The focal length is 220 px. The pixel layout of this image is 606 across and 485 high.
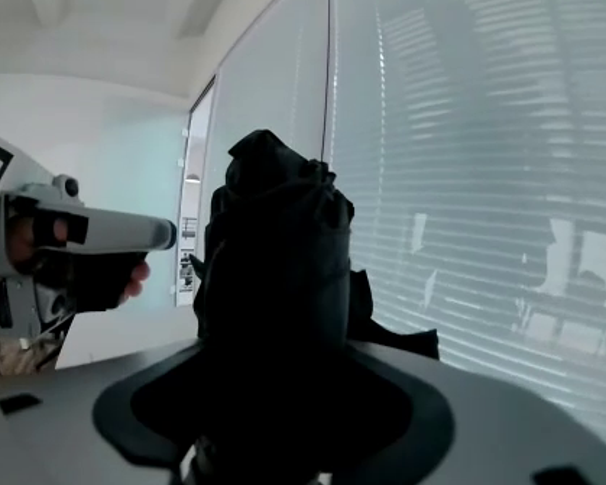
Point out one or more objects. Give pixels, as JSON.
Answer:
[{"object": "umbrella", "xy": [271, 256]}]

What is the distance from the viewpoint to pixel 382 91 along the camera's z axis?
17.51 inches

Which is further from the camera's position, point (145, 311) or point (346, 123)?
point (145, 311)

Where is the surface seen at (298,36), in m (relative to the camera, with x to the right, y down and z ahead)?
(-0.003, -0.793, 0.651)

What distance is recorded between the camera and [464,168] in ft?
1.105

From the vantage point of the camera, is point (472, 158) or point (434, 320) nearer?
point (472, 158)

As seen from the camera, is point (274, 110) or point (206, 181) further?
point (206, 181)

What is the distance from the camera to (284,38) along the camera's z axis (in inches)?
28.28

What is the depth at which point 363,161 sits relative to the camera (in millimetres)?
500

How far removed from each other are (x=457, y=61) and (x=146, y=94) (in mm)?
2558

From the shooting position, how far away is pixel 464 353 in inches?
13.16

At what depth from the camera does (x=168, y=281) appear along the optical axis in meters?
2.115

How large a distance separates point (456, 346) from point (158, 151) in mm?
2545

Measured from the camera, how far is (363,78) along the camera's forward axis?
1.572 ft

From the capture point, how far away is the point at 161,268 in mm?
2051

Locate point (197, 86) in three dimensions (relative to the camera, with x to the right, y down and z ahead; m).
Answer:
(-0.985, -1.489, 1.657)

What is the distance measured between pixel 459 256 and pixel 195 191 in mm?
2368

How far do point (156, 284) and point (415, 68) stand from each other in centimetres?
259.5
